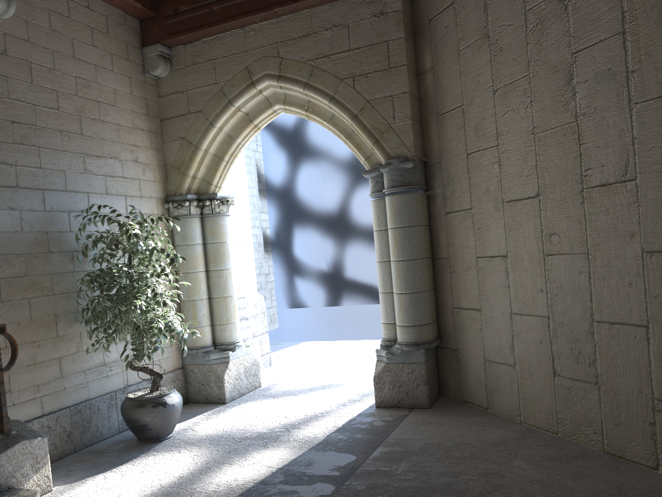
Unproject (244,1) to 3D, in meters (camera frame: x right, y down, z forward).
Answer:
(-0.64, -2.03, 4.25)

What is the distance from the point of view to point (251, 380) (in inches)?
199

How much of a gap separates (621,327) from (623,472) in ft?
2.23

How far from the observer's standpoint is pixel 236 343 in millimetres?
4896

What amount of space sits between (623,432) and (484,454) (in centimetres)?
69

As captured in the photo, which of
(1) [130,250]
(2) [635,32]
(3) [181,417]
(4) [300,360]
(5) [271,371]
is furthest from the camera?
(4) [300,360]

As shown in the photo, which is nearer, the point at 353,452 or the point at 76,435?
the point at 353,452

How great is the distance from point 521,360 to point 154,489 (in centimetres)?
221

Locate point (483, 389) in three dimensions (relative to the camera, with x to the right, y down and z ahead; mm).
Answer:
(1021, 764, 3841)

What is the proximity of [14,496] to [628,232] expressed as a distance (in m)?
3.18

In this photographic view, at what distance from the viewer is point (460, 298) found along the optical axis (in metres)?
3.98

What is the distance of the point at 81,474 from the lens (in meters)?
3.33

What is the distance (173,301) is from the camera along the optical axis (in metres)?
3.70

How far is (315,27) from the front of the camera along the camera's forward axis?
418 centimetres

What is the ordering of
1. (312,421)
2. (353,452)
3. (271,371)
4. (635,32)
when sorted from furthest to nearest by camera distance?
(271,371) > (312,421) > (353,452) > (635,32)

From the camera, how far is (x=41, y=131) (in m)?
3.69

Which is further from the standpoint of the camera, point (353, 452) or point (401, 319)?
point (401, 319)

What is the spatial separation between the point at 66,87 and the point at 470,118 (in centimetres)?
272

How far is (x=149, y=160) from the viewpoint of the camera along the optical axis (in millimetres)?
4615

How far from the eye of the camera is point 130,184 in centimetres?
440

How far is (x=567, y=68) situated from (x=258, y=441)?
9.12 feet

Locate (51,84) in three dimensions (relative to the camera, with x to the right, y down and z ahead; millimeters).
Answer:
(-1847, -1259, 3784)

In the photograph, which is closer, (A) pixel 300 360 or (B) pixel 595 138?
(B) pixel 595 138
